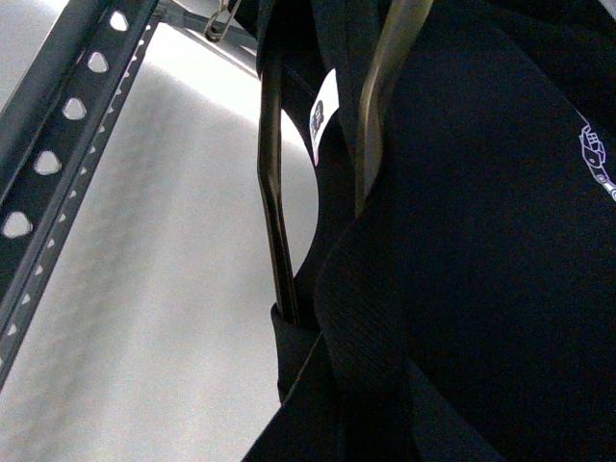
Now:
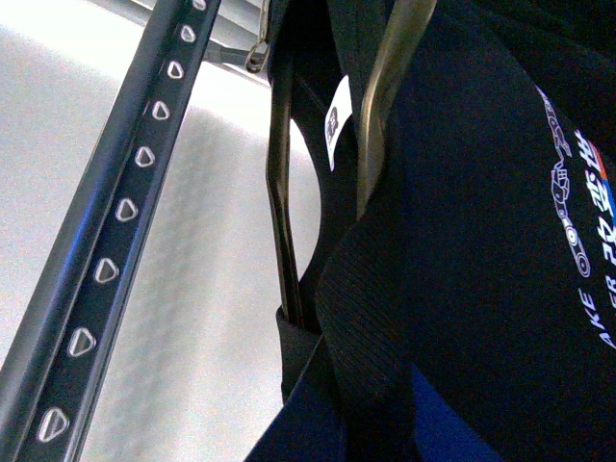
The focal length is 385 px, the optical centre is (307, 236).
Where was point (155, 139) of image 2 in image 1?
[90, 90]
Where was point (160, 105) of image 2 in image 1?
[97, 56]
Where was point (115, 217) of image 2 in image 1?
[33, 168]
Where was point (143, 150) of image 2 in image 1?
[74, 102]
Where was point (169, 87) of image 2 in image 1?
[111, 39]
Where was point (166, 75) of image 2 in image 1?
[107, 26]
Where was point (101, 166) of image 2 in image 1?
[21, 111]
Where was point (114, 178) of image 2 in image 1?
[35, 127]
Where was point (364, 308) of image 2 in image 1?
on the gripper
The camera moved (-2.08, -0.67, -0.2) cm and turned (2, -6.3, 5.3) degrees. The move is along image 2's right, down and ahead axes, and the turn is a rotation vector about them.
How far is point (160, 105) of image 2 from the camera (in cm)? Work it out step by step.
In image 1: (97, 56)
Lens distortion: small
Corrected for the turn = (97, 56) rotated by (-2, 6.3, -5.3) degrees = (138, 98)
Parallax in x = 138 - 160 = -22 px
Pixels from centre = 138 - 307 = -169 px
Depth = (focal length * move right - pixels from centre * move ahead) / parallax = (385 * (-2.08) - (-169) * (-0.2)) / (-22) = (-800.8 - 33.8) / (-22) = -834.6 / (-22) = 37.9 cm
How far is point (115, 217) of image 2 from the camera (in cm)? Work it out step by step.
In image 1: (33, 168)
Lens distortion: small
Corrected for the turn = (33, 168) rotated by (-2, 6.3, -5.3) degrees = (89, 208)
Parallax in x = 89 - 115 = -26 px
Pixels from centre = 89 - 307 = -218 px
Depth = (focal length * move right - pixels from centre * move ahead) / parallax = (385 * (-2.08) - (-218) * (-0.2)) / (-26) = (-800.8 - 43.6) / (-26) = -844.4 / (-26) = 32.5 cm
